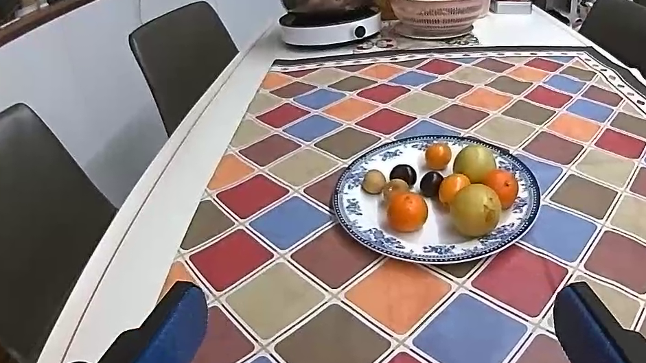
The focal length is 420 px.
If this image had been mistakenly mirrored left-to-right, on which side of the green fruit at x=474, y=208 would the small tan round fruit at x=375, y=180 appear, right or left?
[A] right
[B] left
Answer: A
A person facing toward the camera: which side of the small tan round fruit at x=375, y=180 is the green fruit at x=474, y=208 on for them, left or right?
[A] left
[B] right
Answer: A
